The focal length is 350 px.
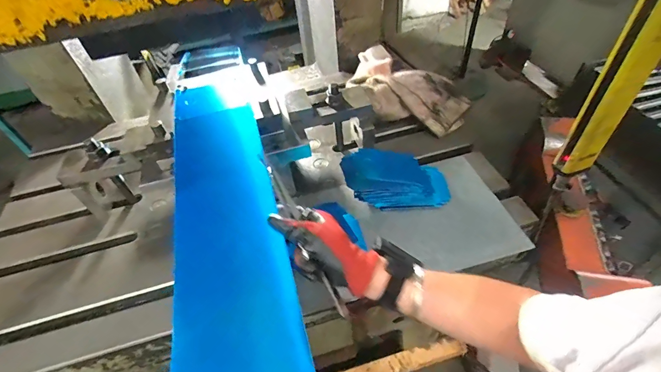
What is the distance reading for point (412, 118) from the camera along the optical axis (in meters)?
0.859

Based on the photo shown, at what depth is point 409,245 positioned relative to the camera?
63.2 cm

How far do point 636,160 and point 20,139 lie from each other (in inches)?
87.64

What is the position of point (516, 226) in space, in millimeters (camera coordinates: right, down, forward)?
(345, 75, 644)

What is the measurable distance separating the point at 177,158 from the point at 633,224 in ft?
4.310

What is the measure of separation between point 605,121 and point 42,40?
69.1 centimetres

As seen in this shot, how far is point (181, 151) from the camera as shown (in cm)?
57.6

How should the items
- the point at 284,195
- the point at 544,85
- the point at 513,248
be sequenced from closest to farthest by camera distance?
1. the point at 284,195
2. the point at 513,248
3. the point at 544,85

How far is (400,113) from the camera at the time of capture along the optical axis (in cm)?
85.6

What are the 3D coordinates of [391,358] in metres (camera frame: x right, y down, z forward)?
(0.208, 0.588, 1.188)

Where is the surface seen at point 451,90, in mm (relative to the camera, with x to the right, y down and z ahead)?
(295, -232, 849)

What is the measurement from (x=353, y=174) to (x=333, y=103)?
163mm

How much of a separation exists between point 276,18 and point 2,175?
1905 millimetres

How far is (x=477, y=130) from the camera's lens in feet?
6.399

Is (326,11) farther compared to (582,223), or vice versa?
(326,11)

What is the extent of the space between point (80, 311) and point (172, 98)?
41.4 cm

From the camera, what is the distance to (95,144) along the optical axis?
2.167 feet

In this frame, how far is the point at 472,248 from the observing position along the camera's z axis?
62.2 cm

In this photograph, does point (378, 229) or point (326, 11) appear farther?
point (326, 11)

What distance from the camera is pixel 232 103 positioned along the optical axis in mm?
659

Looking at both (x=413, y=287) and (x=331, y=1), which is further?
(x=331, y=1)

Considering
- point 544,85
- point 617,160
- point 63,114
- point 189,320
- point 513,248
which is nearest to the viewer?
point 189,320

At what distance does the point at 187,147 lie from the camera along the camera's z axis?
58.6cm
